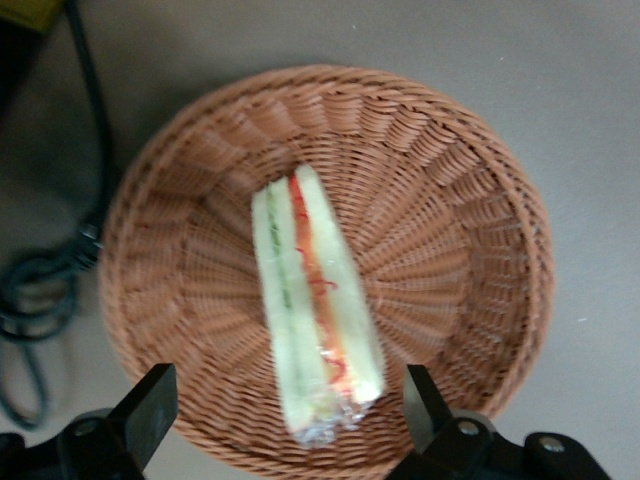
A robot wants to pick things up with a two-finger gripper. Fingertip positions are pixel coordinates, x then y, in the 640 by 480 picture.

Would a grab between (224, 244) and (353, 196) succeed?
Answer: No

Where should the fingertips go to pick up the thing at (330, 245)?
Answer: [[267, 362], [377, 320]]

